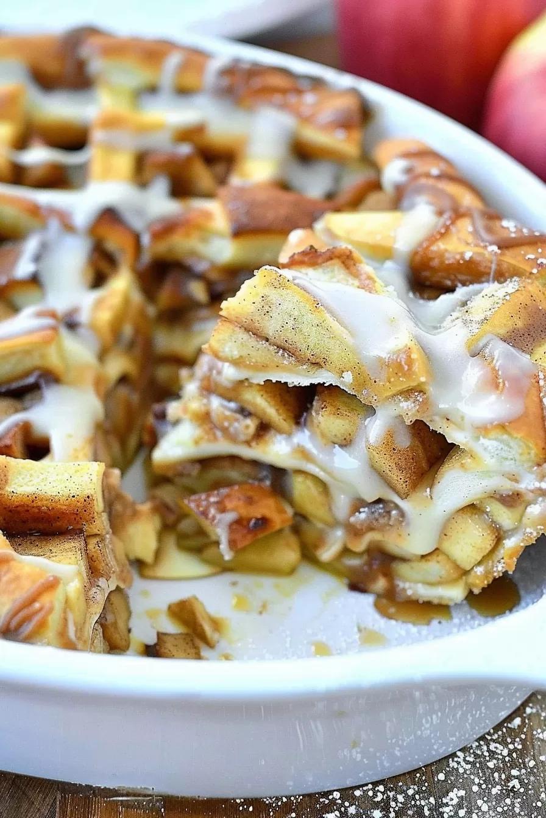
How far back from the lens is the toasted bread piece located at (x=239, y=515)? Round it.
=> Maybe 41 centimetres.
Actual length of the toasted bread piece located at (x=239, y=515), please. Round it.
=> That's around 3 centimetres.
